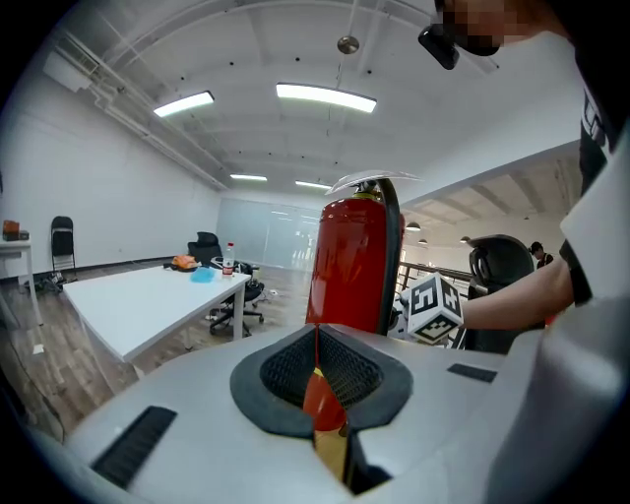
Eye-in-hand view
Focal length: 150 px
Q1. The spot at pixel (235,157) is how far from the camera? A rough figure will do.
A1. 4.4 m

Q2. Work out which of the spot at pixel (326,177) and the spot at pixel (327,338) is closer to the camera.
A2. the spot at pixel (327,338)

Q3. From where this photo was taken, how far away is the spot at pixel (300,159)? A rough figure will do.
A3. 4.5 m

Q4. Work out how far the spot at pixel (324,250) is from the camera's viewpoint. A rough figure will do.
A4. 0.2 m

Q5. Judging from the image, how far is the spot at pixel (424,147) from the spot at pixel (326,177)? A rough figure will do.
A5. 3.6 m

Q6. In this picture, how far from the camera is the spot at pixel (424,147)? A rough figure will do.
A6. 2.0 m

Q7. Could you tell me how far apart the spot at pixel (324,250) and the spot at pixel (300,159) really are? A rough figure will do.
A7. 5.3 m

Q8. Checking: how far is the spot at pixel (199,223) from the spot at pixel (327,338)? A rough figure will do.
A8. 6.0 m

